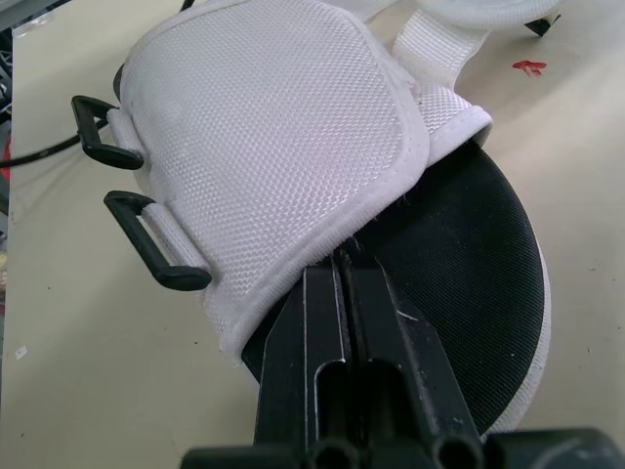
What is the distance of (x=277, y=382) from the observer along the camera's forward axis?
0.06m

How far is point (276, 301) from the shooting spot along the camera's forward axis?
9.3 centimetres

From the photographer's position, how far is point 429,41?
0.14 meters

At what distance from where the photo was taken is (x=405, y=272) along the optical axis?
0.10m

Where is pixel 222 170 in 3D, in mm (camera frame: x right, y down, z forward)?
(-25, -17, 103)

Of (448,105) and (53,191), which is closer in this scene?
(448,105)

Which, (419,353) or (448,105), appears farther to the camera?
(448,105)

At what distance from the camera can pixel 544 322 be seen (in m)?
0.09

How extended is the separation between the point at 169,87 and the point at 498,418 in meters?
0.13

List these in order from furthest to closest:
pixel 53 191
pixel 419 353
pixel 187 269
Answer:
1. pixel 53 191
2. pixel 187 269
3. pixel 419 353

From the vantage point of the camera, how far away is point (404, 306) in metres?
0.07

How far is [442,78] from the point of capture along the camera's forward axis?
12.8cm

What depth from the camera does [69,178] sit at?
0.20 meters

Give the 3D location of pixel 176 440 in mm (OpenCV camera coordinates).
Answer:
(-38, 58, 105)

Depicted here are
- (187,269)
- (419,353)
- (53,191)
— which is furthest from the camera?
(53,191)

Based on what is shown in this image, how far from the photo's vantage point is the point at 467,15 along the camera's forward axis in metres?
0.13

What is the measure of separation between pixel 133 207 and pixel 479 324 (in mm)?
92

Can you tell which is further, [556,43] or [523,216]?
[556,43]

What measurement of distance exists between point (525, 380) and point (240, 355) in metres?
0.07

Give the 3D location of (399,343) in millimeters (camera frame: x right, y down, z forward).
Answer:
(14, 18, 61)

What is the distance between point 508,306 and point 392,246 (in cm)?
3.0

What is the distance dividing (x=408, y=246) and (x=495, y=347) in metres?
0.03

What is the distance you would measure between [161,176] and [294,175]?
0.04 metres
